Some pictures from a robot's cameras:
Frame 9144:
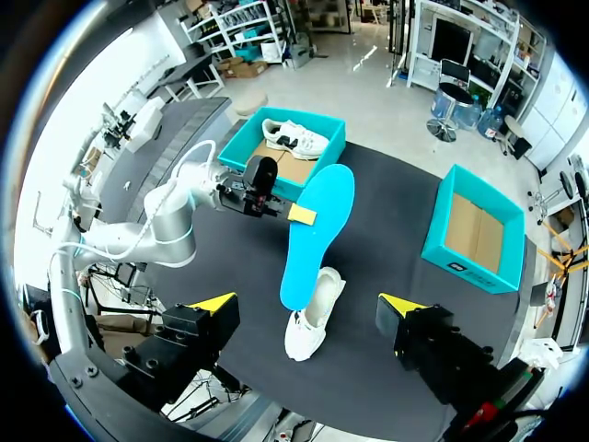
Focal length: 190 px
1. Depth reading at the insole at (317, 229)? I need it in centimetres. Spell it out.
Thirty-one centimetres.
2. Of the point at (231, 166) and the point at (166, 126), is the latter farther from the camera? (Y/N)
Y.
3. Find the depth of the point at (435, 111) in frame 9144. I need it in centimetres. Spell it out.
One hundred fifty-eight centimetres.
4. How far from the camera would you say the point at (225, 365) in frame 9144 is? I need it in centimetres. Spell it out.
Fifty-one centimetres.
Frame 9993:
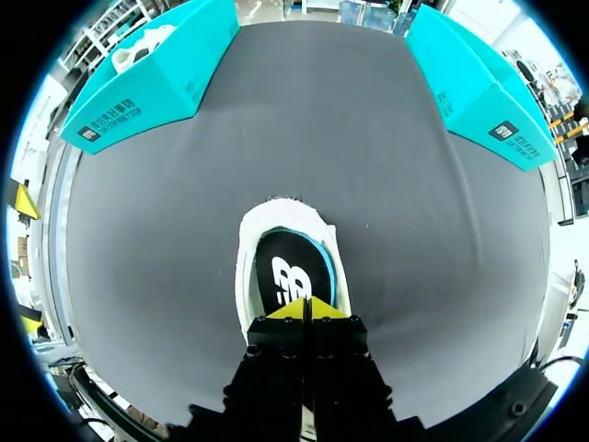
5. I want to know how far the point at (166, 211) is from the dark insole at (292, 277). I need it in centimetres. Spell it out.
Twenty centimetres.
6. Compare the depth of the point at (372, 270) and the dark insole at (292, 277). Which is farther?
The point at (372, 270).
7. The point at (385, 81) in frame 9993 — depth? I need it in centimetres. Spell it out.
Twenty-four centimetres.
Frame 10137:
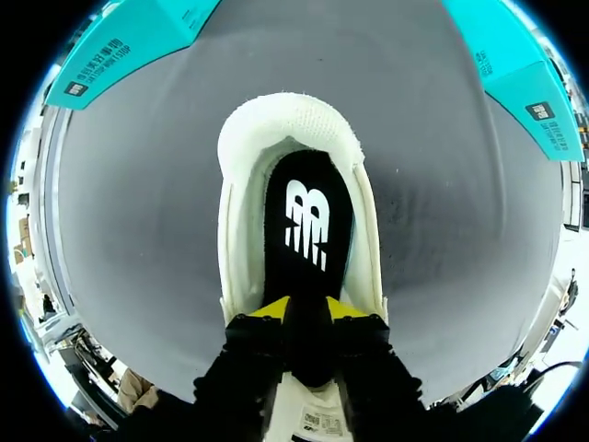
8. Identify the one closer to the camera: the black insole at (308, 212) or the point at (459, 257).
The black insole at (308, 212).
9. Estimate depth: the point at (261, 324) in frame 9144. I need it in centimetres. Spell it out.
Fifty-four centimetres.
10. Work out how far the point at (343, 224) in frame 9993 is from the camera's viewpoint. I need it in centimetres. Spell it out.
Twenty-one centimetres.
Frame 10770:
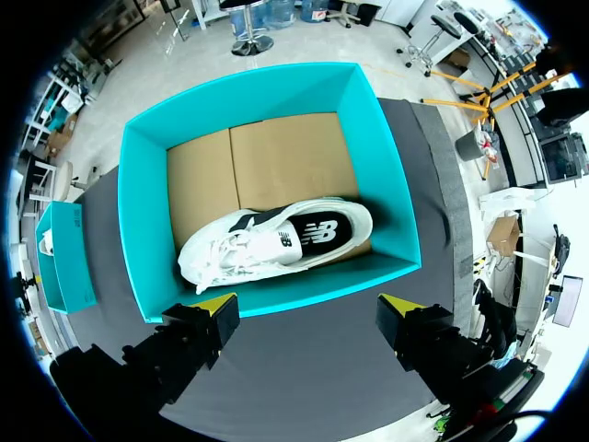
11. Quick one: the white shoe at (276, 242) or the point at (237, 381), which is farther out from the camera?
The point at (237, 381).
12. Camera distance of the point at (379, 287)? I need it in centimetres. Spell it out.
Thirty-four centimetres.
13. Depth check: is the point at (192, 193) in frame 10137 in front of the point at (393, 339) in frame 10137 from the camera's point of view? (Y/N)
Y.
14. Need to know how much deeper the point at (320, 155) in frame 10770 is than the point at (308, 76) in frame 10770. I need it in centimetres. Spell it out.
Eleven centimetres.
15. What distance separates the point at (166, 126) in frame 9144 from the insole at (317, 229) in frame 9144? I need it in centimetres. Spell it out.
One hundred sixty-six centimetres.
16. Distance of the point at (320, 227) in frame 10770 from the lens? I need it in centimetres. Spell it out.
Twenty-eight centimetres.
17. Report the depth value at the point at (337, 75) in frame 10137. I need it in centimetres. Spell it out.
Fourteen centimetres.
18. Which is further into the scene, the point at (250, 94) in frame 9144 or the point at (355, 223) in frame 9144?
The point at (250, 94) in frame 9144.
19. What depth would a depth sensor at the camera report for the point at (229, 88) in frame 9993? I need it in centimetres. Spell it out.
Twenty-two centimetres.
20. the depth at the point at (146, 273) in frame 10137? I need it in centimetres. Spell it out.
Seventeen centimetres.
